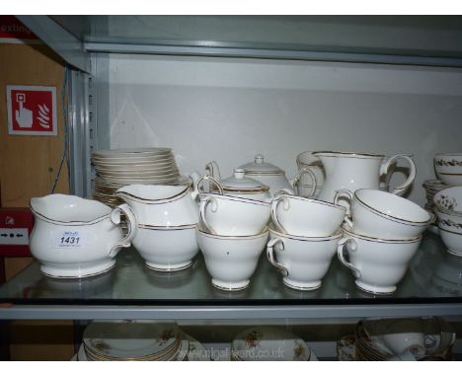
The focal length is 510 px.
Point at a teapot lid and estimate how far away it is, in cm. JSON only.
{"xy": [242, 183], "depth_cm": 72.0}
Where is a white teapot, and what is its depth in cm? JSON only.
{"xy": [267, 175], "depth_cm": 79.3}
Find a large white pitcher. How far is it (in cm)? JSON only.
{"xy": [358, 172], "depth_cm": 75.0}
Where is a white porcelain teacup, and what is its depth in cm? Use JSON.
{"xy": [385, 214], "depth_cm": 64.8}
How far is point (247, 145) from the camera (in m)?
0.93
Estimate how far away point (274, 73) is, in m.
0.92
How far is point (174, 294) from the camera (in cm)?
65.2
